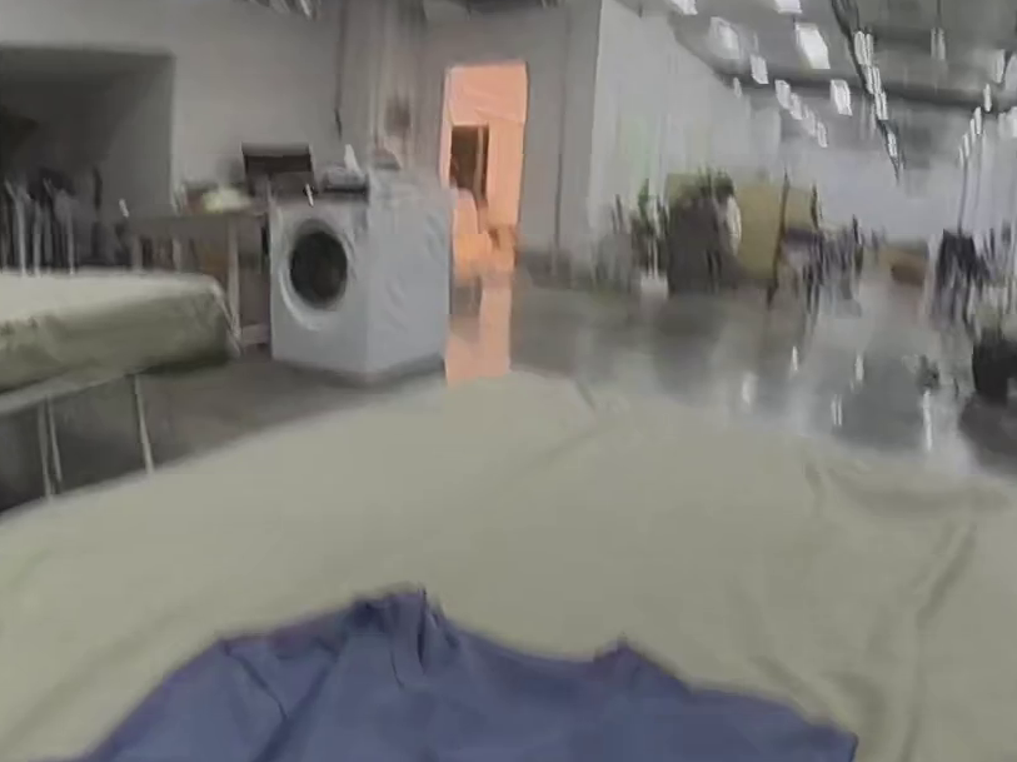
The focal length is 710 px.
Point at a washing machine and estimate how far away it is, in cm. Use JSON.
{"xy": [360, 264], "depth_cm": 264.9}
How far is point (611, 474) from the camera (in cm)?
81.6
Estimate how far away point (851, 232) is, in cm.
650.4
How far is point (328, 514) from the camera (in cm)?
66.3
